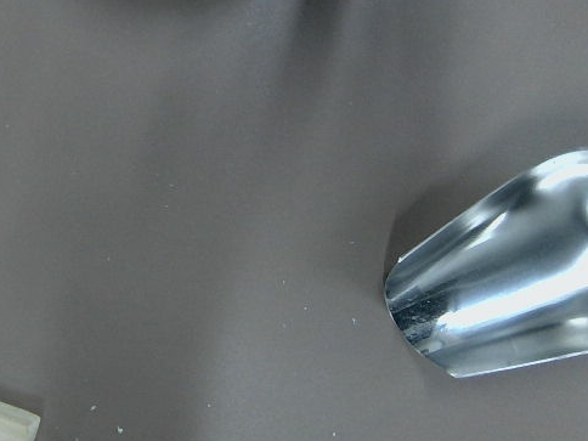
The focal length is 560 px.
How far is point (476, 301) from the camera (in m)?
0.287
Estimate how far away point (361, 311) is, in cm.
30.7
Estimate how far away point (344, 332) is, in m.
0.307
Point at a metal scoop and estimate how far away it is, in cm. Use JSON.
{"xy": [508, 281], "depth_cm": 28.4}
